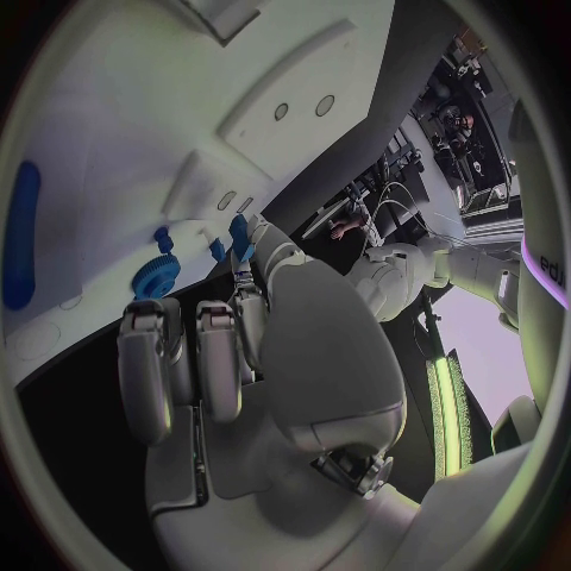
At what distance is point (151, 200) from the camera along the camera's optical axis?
0.086m

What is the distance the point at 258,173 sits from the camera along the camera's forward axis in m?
0.153

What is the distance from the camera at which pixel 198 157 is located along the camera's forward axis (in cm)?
8.6

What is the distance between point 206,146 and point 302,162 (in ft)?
0.457

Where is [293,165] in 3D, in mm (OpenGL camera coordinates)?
(15, 119, -179)

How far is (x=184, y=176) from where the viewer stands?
90 mm

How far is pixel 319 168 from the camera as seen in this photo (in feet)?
0.822

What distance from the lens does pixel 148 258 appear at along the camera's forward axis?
0.425 ft

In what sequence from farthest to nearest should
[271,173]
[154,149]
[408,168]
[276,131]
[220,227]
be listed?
[408,168] > [220,227] > [271,173] > [276,131] > [154,149]

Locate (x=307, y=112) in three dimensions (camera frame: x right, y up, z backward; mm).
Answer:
(22, 117, -105)

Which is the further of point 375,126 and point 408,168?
point 408,168

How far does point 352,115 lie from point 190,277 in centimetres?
31.9

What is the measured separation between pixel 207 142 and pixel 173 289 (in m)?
0.227

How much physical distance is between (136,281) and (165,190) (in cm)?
9.8

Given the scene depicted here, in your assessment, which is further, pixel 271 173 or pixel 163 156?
pixel 271 173

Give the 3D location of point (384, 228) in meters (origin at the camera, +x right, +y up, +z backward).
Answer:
(0.920, 0.397, -1.213)

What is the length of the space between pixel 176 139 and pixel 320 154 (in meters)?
0.193

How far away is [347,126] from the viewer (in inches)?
6.47

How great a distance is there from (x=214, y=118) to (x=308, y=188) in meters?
0.268

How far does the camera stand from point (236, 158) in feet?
0.379

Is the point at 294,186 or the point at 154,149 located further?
the point at 294,186

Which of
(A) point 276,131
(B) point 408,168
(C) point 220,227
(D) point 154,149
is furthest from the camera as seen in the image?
(B) point 408,168

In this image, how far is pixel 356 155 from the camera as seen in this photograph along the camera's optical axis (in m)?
0.300
